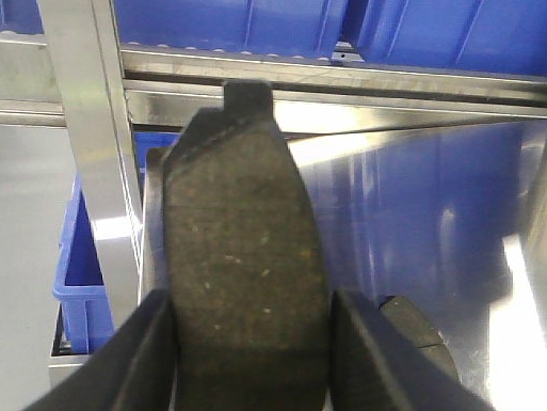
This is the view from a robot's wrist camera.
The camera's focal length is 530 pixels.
Prompt: How much distance separates the camera from the spot at pixel (20, 228) (centimetres)? Number only.
Response: 165.1

Prompt: Find the distance between the spot at pixel (443, 125) and the camera. Give it in centimetres. Number only.
Response: 66.4

Prompt: Looking at this photo, what's the depth of the spot at pixel (49, 322) (centimetres)? Number only.
Response: 135.6

Prompt: Say the depth of the spot at pixel (421, 70). Give it in centimetres. Number only.
Response: 66.5

Prompt: In three-dimensional space, how far apart are the spot at pixel (49, 322) and the spot at pixel (20, 228) (centimetres)? Number only.
Response: 43.3

Prompt: From the camera's point of view, which is nearer: the spot at pixel (240, 182) or the spot at pixel (505, 258)?
Response: spot at pixel (240, 182)

Prompt: How long would a straight line from the spot at pixel (505, 258) to the spot at pixel (119, 174) be (centimetres)? Number only.
Response: 40.4

Prompt: I'd like the distance from the camera to the spot at pixel (119, 174). Give it in centimetres. Number only.
Response: 59.5

